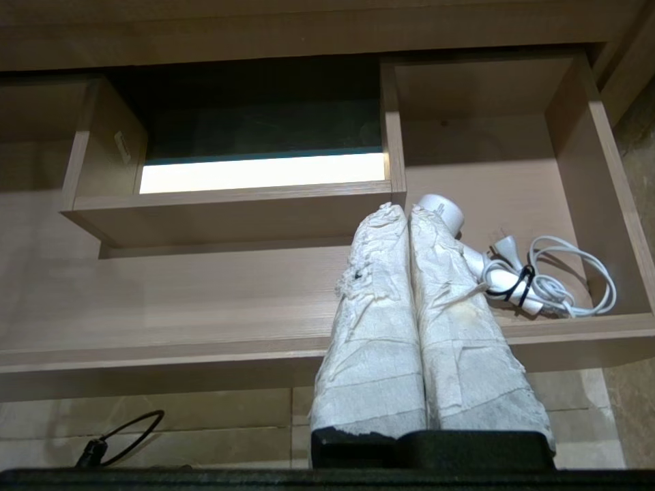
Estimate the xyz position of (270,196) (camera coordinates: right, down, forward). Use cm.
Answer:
(-6.4, -5.6, 51.5)

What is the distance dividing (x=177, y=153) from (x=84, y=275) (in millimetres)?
234

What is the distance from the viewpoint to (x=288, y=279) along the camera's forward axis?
594 mm

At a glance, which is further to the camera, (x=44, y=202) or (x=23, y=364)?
(x=44, y=202)

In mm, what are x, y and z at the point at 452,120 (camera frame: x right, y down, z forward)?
(193, -193, 666)

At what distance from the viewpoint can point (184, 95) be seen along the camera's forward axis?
78.3 centimetres

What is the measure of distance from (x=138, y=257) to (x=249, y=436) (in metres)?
0.342

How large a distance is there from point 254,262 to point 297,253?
58 millimetres

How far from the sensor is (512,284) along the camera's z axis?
1.691 ft

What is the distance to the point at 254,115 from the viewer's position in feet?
2.483

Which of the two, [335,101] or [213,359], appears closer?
[213,359]

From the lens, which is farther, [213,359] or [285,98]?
[285,98]

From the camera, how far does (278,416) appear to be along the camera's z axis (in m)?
0.745

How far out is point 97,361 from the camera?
1.233ft

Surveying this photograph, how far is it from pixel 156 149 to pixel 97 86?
14.9 centimetres

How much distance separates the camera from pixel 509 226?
1.932 ft

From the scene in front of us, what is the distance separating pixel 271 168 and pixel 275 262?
0.584ft

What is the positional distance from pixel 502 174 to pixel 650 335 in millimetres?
331

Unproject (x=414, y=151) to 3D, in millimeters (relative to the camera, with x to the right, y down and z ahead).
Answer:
(132, -141, 657)

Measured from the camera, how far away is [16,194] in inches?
26.94

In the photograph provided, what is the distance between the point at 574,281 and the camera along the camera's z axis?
0.549 meters
